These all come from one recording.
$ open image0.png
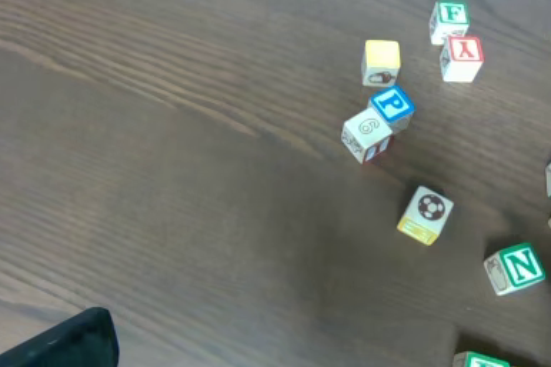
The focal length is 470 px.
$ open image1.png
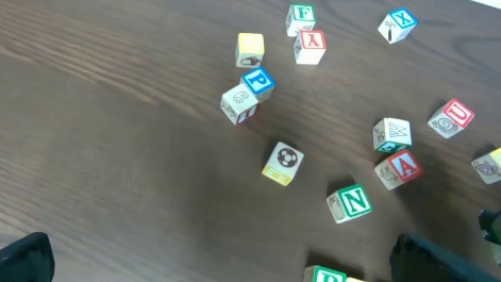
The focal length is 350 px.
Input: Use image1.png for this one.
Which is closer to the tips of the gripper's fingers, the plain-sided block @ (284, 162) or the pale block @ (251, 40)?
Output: The plain-sided block
